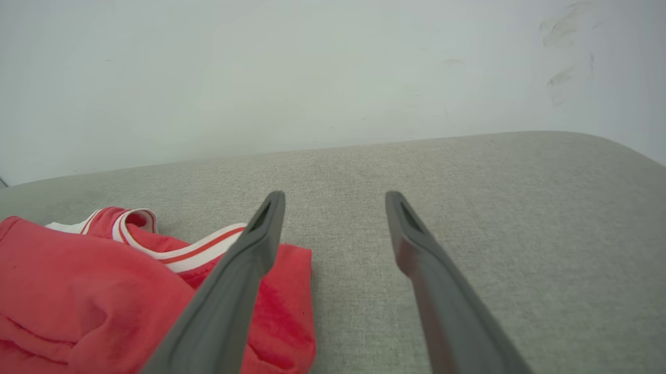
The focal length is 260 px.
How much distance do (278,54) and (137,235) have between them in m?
0.389

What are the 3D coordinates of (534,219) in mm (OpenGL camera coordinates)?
(162, -28, -198)

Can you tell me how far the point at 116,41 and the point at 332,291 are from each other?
597 millimetres

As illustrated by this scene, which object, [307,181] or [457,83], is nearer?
[307,181]

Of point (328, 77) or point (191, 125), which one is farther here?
point (191, 125)

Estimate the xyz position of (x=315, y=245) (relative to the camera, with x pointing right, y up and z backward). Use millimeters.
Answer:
(-13, -48, -198)

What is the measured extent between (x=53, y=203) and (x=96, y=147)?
1.082ft

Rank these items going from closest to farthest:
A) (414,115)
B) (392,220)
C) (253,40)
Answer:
(392,220), (253,40), (414,115)

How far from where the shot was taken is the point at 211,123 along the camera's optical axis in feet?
1.745

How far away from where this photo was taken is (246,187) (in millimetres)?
287

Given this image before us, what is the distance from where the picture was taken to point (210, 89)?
493mm

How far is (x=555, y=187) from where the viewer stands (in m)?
0.228

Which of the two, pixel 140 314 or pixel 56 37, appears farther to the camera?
pixel 56 37

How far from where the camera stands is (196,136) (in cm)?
55.1

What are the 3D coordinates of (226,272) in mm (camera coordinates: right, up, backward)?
(-29, -24, -69)

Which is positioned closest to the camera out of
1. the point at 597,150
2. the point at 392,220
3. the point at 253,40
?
the point at 392,220

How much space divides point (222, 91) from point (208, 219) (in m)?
0.346

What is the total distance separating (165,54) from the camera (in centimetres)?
46.2

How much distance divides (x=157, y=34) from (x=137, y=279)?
0.494 metres

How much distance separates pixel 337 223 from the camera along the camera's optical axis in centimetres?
21.8

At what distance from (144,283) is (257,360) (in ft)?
0.250

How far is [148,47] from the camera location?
0.456 metres

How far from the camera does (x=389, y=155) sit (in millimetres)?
321
